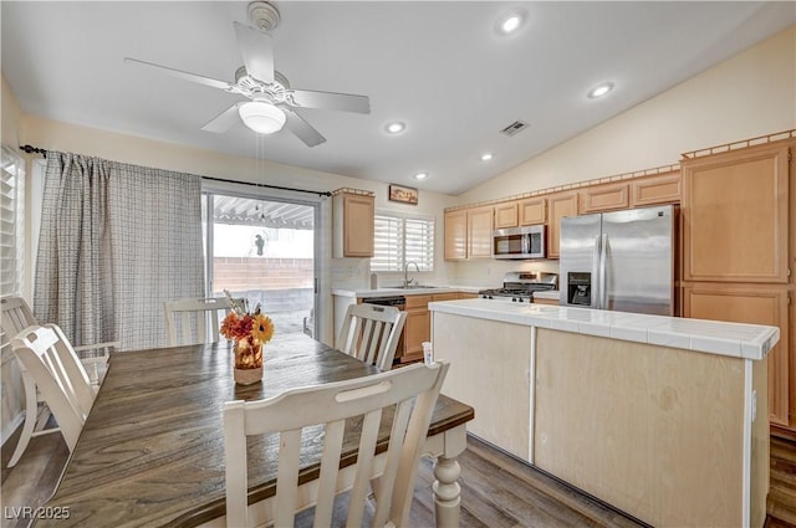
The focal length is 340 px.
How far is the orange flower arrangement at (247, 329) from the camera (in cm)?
133.1
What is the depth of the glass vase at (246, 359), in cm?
133.3
